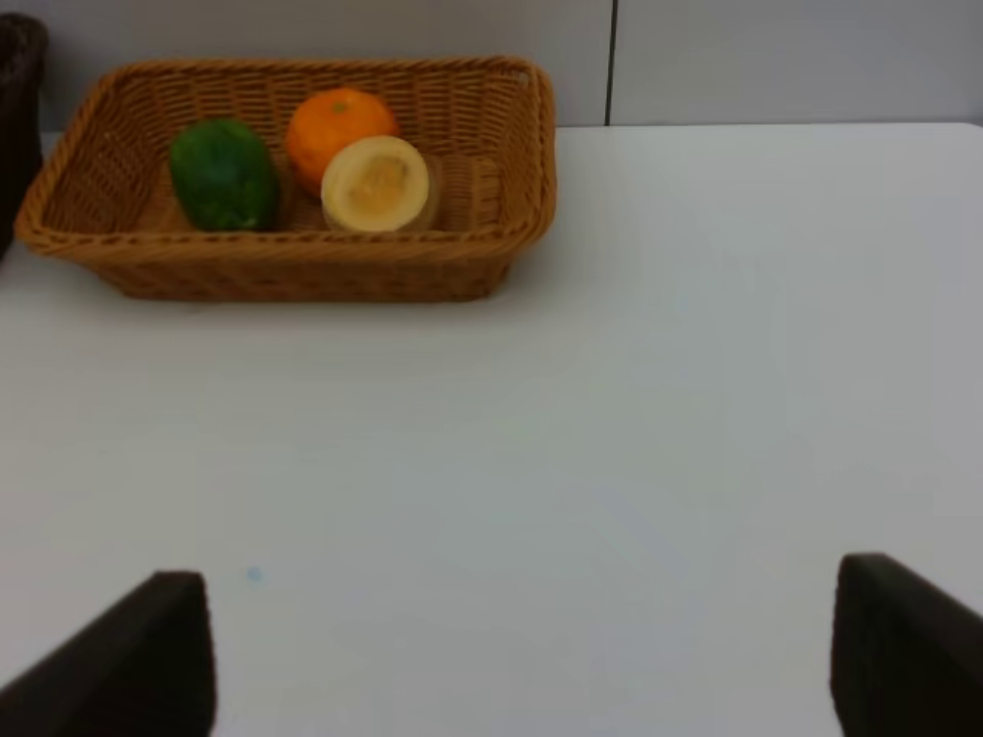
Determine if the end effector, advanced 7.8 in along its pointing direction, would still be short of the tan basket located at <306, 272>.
yes
